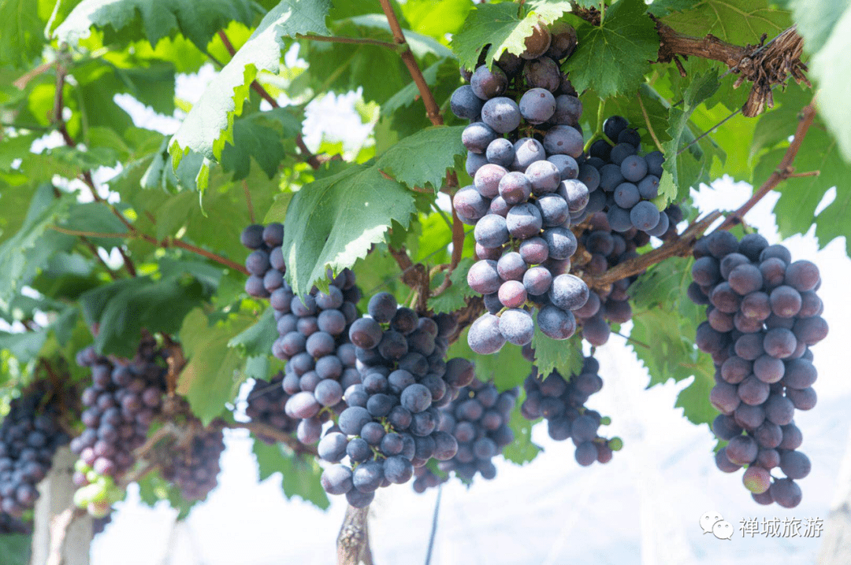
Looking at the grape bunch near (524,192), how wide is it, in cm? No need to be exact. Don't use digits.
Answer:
seven centimetres
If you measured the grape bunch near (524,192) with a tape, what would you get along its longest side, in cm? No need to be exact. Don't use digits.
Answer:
seventeen centimetres
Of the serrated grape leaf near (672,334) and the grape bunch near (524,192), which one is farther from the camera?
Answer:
the serrated grape leaf
